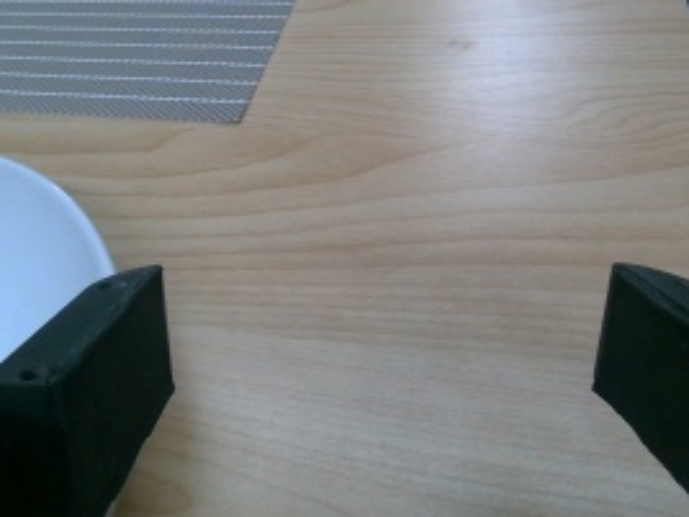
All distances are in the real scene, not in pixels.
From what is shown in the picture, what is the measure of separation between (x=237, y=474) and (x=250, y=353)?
3.4 cm

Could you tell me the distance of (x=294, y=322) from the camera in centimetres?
16.3

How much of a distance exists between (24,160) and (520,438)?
0.669 ft

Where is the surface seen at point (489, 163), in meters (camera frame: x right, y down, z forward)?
(0.050, -0.033, 0.195)

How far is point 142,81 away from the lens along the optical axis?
24.2 centimetres

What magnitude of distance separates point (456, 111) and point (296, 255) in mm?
87

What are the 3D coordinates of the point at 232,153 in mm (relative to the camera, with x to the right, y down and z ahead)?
(-42, -39, 209)

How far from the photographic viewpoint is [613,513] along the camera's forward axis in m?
0.126

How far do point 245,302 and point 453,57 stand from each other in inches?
5.44

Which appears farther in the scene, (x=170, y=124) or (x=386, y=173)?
(x=170, y=124)

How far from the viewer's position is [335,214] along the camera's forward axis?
0.611ft

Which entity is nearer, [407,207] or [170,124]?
[407,207]

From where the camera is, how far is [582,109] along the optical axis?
0.208 metres

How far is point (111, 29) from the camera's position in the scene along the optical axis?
27.0 cm

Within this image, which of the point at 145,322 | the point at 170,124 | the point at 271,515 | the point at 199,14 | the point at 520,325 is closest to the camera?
the point at 145,322

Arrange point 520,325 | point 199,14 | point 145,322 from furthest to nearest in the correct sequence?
point 199,14 → point 520,325 → point 145,322

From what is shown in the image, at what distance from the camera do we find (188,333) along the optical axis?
164 millimetres

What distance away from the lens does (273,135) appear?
0.699 ft

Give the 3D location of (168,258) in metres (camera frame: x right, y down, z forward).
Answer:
(-0.057, 0.000, 0.181)

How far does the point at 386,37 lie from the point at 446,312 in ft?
0.463

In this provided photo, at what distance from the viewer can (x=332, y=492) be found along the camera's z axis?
0.438 ft

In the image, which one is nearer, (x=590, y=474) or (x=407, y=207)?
(x=590, y=474)

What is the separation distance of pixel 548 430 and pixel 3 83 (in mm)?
263
